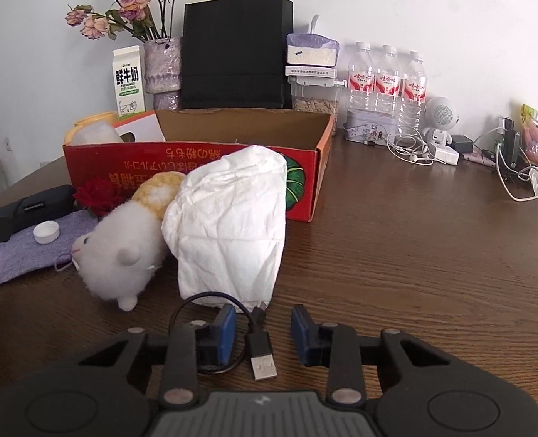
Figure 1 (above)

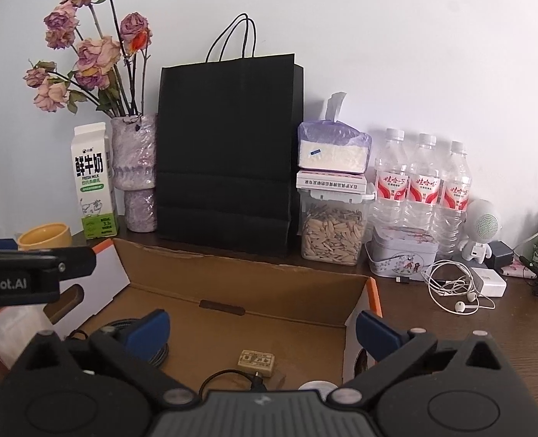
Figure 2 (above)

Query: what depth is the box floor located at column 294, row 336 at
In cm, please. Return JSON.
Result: {"answer_cm": 28.6}
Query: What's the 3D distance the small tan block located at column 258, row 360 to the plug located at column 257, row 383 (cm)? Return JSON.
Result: {"answer_cm": 2.4}
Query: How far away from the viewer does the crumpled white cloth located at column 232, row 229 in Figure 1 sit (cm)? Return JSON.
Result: {"answer_cm": 17.8}
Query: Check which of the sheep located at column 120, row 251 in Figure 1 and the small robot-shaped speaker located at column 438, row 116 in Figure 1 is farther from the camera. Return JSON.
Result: {"answer": "small robot-shaped speaker"}
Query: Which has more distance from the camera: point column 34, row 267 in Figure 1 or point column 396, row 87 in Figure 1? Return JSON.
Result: {"answer": "point column 396, row 87 in Figure 1"}
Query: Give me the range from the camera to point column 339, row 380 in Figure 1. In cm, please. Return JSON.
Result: {"answer_cm": 5.9}
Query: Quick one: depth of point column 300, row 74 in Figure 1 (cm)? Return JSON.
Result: {"answer_cm": 51.1}
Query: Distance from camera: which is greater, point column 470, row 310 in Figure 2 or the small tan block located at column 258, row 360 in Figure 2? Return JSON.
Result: {"answer": "point column 470, row 310 in Figure 2"}
